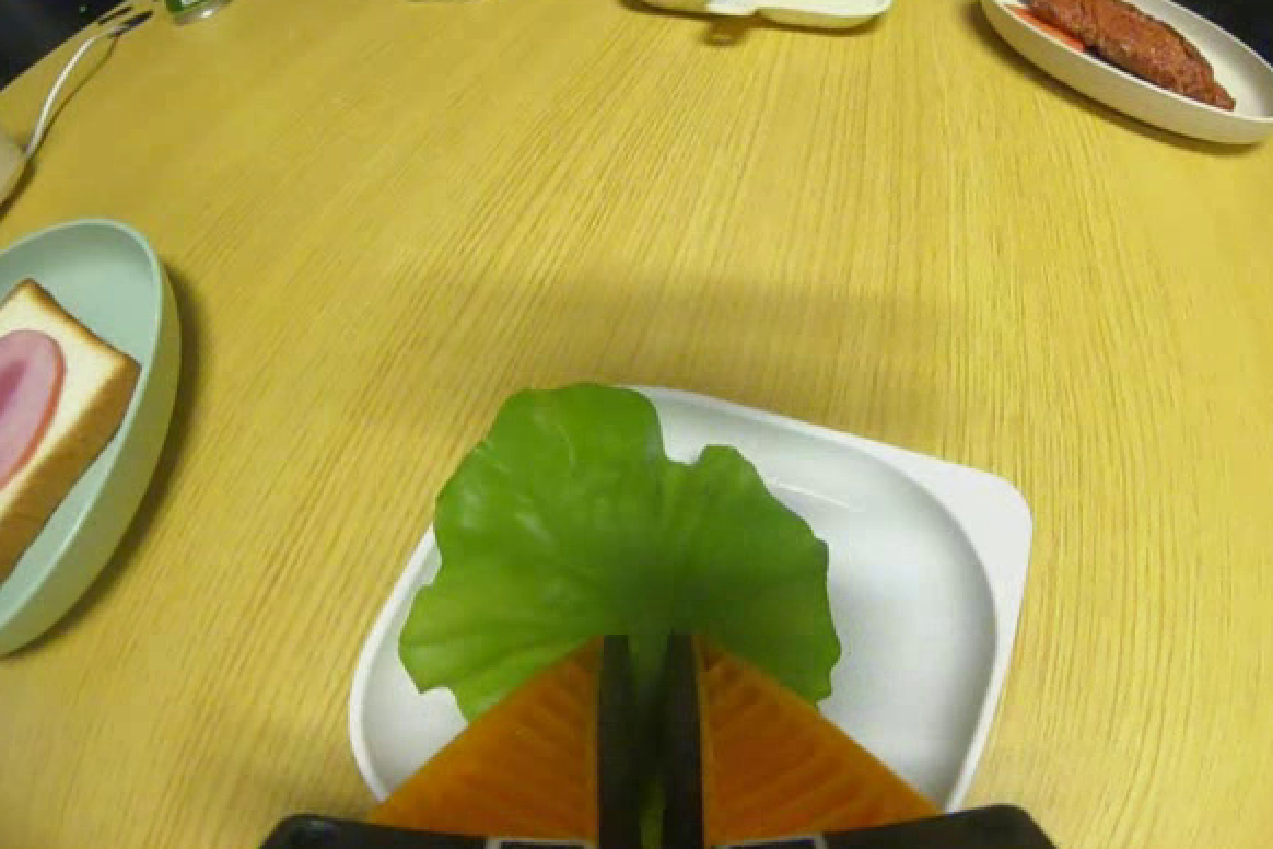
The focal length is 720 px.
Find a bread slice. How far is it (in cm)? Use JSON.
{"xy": [108, 373], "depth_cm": 19.3}
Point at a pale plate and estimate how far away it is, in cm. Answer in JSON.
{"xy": [915, 519], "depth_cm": 17.3}
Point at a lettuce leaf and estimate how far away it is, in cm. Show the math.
Location: (604, 537)
Opposite edges: (442, 556), (816, 537)
Apparent size = sqrt((816 - 442)^2 + (556 - 537)^2) = 374 px
Physical size: about 8.7 cm
Depth = focal length * physical size / apparent size = 720 * 8.7 / 374 = 16.7 cm
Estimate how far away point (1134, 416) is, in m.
0.19
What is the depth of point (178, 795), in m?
0.13
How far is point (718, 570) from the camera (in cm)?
15.3
